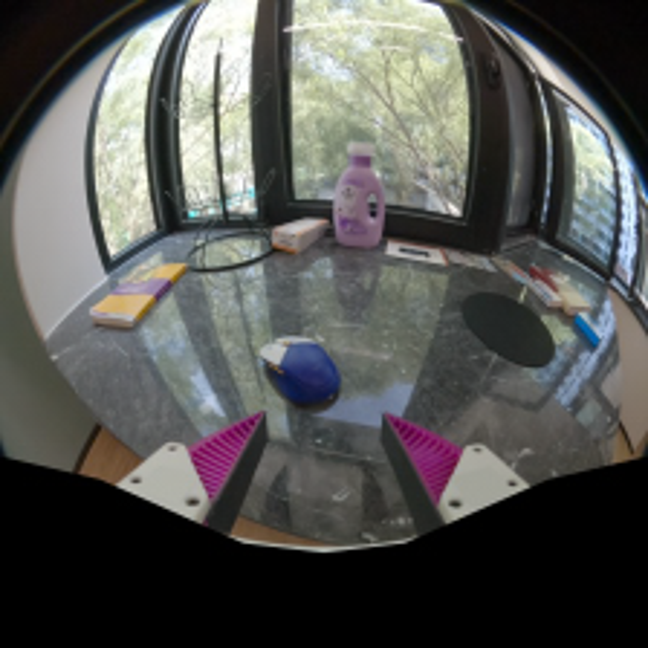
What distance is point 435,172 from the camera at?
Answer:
About 58.7 cm from the camera.
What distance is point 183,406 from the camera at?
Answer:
About 25.4 cm from the camera.
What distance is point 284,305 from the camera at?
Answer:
About 42.2 cm from the camera.
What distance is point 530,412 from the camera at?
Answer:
About 22.8 cm from the camera.
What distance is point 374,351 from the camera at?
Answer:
About 33.4 cm from the camera.
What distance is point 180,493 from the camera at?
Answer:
About 6.3 cm from the camera.
